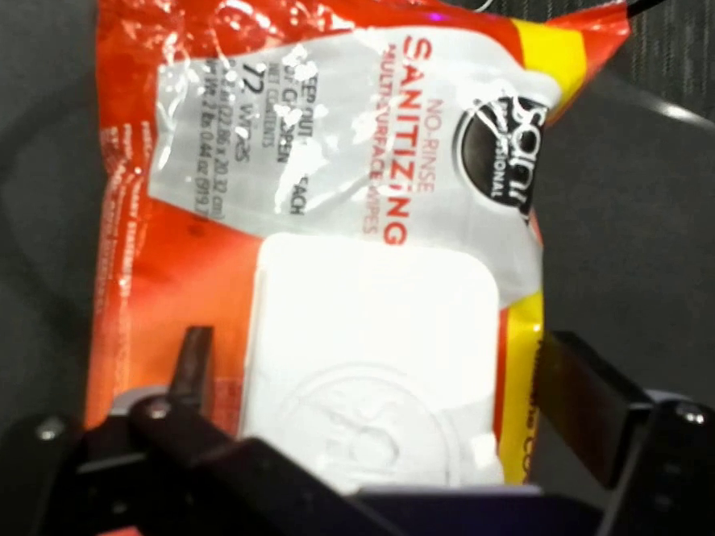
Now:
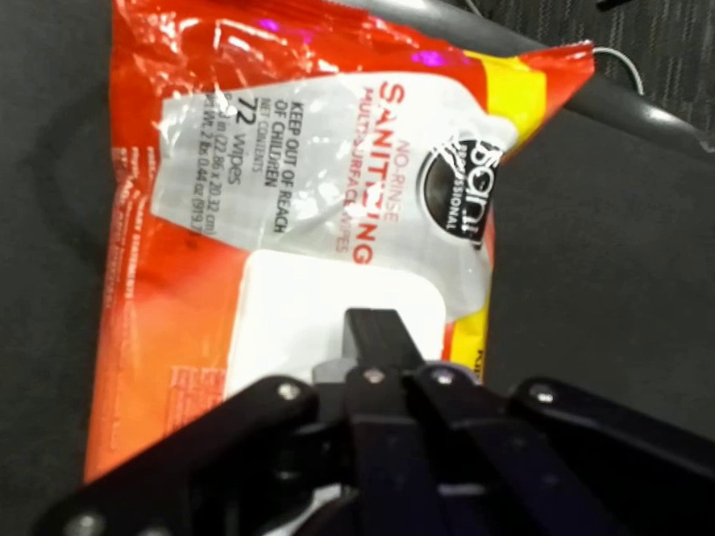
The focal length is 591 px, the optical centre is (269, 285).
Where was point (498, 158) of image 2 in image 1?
[544, 115]
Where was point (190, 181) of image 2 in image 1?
[193, 158]
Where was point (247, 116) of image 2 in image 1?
[254, 84]
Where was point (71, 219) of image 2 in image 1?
[56, 221]
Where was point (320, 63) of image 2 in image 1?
[333, 19]
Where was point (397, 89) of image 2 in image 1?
[423, 43]
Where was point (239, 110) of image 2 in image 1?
[245, 77]
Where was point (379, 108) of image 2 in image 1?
[403, 66]
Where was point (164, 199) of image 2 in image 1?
[163, 178]
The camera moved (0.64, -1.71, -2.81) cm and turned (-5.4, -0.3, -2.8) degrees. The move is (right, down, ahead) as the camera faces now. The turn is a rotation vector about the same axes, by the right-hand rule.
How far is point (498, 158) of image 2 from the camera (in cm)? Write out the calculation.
Same point in image 1: (544, 115)
Lens distortion: small
Corrected for the turn = (544, 115) rotated by (5.4, 0.3, 2.8) degrees = (566, 67)
Shift in y = 67 - 158 = -91 px
Pixels from centre = 67 - 285 = -218 px
Depth = (focal length * move down - pixels from centre * move ahead) / shift = (591 * (-1.71) - (-218) * (-2.81)) / (-91) = (-1010.61 - 612.58) / (-91) = -1623.19 / (-91) = 17.8 cm
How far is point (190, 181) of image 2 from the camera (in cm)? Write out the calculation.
Same point in image 1: (193, 158)
Lens distortion: small
Corrected for the turn = (193, 158) rotated by (5.4, 0.3, 2.8) degrees = (202, 95)
Shift in y = 95 - 181 = -86 px
Pixels from centre = 95 - 285 = -190 px
Depth = (focal length * move down - pixels from centre * move ahead) / shift = (591 * (-1.71) - (-190) * (-2.81)) / (-86) = (-1010.61 - 533.9) / (-86) = -1544.51 / (-86) = 18.0 cm
